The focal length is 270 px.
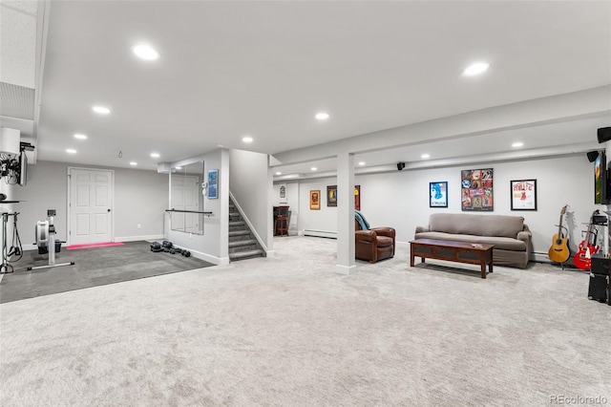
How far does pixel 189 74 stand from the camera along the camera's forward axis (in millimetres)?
2434

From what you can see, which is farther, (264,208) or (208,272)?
(264,208)

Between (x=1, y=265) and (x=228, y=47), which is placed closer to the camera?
(x=228, y=47)

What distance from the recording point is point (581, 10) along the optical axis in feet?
5.32

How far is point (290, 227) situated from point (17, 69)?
361 inches

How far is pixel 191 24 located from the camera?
1.74 meters

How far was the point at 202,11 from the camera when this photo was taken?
163 centimetres

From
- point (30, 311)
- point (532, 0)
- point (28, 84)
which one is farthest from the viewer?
point (30, 311)

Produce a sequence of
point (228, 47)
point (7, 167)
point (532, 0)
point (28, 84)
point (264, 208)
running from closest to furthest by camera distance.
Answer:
point (532, 0) < point (228, 47) < point (28, 84) < point (7, 167) < point (264, 208)

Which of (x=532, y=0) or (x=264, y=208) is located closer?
(x=532, y=0)

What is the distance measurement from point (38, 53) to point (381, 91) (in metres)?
2.79

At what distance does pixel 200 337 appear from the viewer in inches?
96.7

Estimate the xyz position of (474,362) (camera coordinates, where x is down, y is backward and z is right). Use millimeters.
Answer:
(1200, -2074, 1279)

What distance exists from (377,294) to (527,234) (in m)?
3.72

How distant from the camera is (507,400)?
1676mm

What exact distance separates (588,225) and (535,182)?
4.03ft

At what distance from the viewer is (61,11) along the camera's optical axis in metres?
1.62

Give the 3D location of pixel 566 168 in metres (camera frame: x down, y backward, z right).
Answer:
(-0.71, -5.59, 5.31)

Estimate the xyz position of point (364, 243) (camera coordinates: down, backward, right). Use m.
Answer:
(0.82, -5.70, 1.22)

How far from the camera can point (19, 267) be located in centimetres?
507

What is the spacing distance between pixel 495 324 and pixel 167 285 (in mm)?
4147

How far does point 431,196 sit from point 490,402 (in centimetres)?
633

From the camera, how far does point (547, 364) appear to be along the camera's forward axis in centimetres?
205
